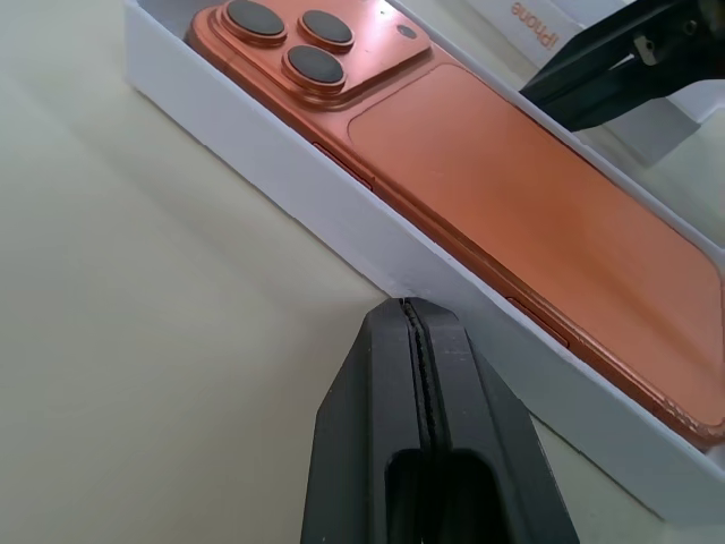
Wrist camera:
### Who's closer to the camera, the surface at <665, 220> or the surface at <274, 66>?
The surface at <274, 66>.

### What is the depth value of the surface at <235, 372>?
About 3.4 inches.

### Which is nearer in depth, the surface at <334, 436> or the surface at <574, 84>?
The surface at <334, 436>.

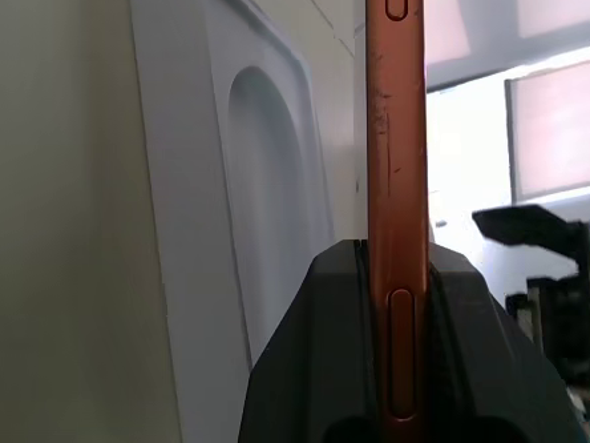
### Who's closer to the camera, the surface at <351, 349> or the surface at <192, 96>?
The surface at <351, 349>.

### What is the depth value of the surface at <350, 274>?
About 3.0 inches.

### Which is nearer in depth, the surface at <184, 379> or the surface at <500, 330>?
The surface at <500, 330>.

